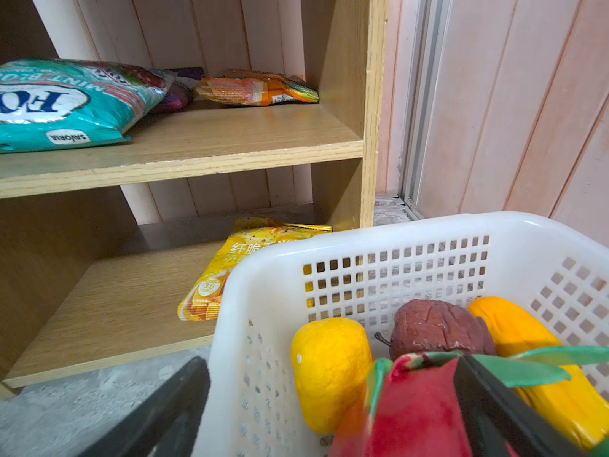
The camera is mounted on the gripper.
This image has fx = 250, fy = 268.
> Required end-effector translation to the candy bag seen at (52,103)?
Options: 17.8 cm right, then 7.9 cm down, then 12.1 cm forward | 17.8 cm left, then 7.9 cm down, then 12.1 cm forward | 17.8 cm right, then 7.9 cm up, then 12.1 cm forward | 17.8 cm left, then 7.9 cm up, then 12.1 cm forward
17.8 cm left, then 7.9 cm up, then 12.1 cm forward
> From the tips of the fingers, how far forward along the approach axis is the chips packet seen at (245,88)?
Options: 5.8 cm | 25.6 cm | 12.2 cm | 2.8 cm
25.6 cm
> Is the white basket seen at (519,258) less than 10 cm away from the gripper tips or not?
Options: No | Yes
No
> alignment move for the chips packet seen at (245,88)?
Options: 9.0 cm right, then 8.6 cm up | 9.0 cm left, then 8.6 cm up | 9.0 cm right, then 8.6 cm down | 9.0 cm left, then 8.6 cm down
9.0 cm left, then 8.6 cm up
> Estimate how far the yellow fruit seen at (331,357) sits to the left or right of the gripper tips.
0.2 cm right
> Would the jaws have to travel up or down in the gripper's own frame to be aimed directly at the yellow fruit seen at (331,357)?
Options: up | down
down
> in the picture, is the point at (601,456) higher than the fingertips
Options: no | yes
no
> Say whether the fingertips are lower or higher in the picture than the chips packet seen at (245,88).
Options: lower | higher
lower
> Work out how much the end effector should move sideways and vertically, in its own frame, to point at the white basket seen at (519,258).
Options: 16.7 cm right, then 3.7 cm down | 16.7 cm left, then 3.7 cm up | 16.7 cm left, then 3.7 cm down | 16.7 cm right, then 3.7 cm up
16.7 cm right, then 3.7 cm down
